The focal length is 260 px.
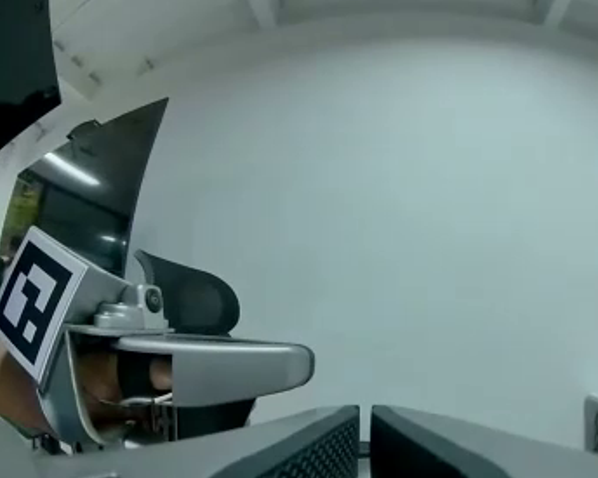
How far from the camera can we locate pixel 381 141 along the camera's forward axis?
96.7 cm

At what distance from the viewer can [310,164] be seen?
41.06 inches

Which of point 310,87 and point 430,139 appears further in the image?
point 310,87

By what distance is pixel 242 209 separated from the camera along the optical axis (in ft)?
3.575

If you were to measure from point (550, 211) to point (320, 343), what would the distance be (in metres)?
0.954

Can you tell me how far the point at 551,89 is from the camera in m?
0.778

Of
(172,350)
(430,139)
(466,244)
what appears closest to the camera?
(172,350)

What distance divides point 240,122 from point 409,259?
1.009m

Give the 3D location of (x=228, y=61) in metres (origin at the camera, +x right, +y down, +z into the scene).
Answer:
(-0.467, -1.066, 1.494)

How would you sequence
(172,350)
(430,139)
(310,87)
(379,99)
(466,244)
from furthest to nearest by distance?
(310,87), (379,99), (430,139), (466,244), (172,350)

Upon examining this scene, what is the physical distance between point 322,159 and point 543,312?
98.6 cm

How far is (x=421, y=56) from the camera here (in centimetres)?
105.0

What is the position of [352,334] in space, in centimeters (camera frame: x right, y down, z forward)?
(16.2, 30.8, 79.3)

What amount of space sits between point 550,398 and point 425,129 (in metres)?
1.096

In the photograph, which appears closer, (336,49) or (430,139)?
(430,139)

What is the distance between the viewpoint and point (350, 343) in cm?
78.7

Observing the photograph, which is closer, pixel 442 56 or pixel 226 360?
pixel 226 360

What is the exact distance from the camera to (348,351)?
780 millimetres

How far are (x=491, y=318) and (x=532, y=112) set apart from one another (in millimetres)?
917

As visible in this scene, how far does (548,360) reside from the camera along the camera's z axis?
0.529m

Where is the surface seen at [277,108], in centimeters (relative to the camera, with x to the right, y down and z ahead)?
(-11.9, -60.8, 120.7)

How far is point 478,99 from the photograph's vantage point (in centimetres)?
88.4

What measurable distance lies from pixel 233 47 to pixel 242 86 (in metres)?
0.455
